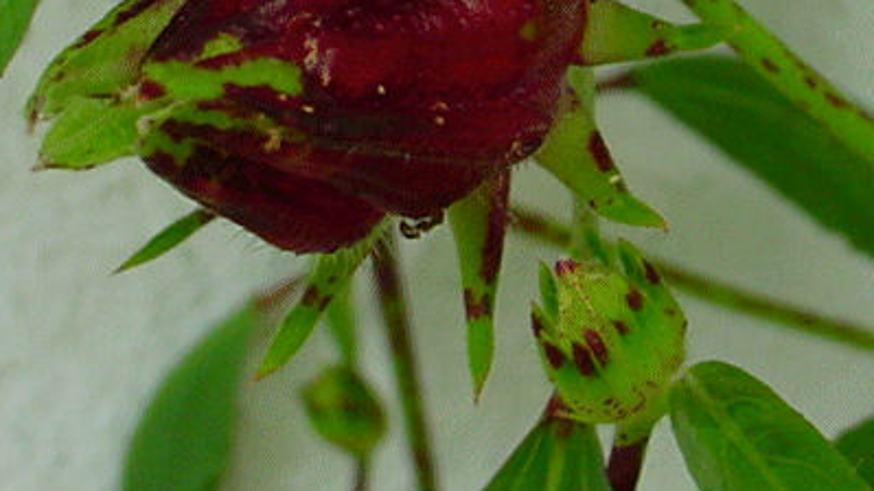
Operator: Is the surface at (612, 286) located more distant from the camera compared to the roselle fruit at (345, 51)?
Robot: yes
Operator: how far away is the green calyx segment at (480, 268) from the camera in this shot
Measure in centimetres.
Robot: 17.7 centimetres
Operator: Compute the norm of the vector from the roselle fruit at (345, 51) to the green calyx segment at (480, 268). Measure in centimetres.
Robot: 2.8 centimetres
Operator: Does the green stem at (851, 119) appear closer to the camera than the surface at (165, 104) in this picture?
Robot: no
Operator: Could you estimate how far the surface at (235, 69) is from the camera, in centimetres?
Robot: 15.3 centimetres
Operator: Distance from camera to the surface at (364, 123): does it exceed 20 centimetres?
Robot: no
